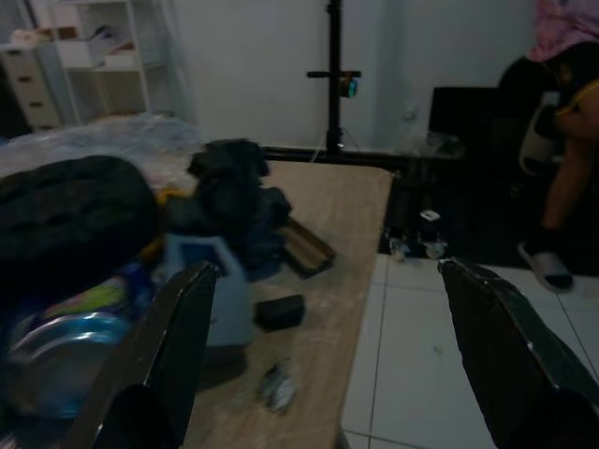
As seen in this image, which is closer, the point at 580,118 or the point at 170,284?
the point at 170,284

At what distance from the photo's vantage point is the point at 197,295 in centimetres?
8.8

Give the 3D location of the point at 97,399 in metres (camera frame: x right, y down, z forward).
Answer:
(-0.035, 0.030, 0.064)

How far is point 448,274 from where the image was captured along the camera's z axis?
4.14 inches

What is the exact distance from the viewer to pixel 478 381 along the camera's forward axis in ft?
0.280

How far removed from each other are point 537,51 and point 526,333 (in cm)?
161.2

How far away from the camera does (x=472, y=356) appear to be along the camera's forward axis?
0.291 ft

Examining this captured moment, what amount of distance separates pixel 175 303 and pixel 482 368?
0.067 m

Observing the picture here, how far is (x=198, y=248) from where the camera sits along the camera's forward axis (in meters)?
0.245

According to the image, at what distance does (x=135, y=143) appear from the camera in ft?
1.077

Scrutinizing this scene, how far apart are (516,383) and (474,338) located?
0.017 metres

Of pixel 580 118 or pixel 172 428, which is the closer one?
pixel 172 428

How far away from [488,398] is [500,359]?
0.010 m

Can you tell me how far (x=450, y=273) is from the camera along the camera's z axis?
10.4 cm

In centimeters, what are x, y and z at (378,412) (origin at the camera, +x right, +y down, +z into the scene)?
(19.0, 48.2, 97.9)

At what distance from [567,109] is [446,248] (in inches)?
25.15

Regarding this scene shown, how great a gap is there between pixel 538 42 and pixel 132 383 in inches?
65.54

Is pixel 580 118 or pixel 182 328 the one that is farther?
pixel 580 118

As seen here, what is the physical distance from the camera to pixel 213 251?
0.806 feet

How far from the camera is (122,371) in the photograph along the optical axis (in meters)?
0.066

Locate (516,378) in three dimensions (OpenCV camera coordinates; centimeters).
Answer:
(4.0, 2.9, 7.2)
